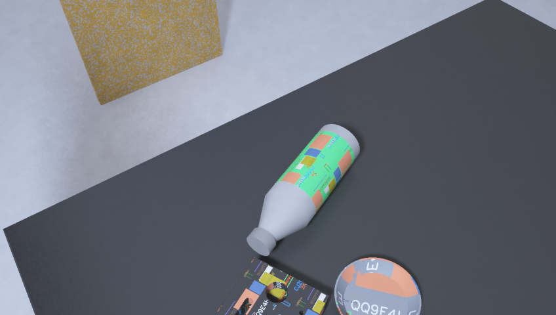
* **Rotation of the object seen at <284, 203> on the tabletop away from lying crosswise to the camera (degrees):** 57
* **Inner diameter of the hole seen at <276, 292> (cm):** 2.3
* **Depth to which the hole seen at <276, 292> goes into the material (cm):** 1.5
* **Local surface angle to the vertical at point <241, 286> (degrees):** 90
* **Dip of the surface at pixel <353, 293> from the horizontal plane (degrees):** 0
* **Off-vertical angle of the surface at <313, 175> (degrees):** 68
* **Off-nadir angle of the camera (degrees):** 41
